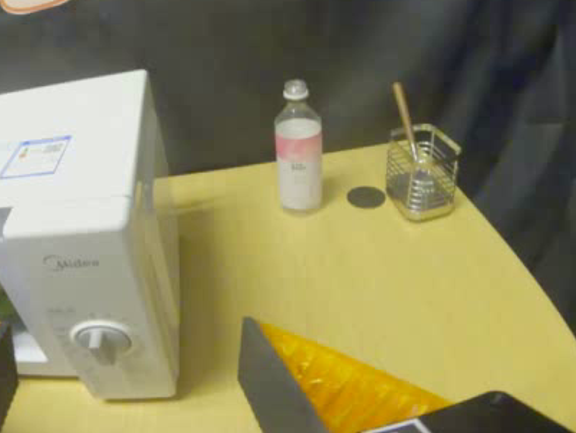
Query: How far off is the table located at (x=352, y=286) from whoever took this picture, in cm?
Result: 52.2cm
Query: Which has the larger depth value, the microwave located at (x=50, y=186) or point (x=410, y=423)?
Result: the microwave located at (x=50, y=186)
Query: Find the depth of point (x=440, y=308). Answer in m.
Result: 0.486m
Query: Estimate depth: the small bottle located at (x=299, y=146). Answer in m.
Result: 0.571m
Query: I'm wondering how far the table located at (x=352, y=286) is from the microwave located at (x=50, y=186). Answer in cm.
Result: 36.0cm
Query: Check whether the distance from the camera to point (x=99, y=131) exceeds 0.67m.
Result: no
